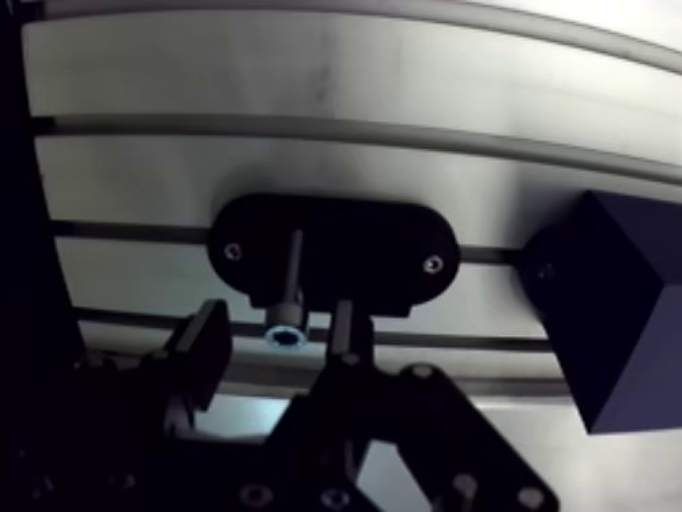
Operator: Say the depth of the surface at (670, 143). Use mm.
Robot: 187 mm
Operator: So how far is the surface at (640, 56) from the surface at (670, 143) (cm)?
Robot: 4.0 cm
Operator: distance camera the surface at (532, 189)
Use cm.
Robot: 20.4 cm
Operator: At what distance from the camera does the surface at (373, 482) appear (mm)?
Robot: 292 mm
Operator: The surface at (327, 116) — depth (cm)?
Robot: 19.0 cm
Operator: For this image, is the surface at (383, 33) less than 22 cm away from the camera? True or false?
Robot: true
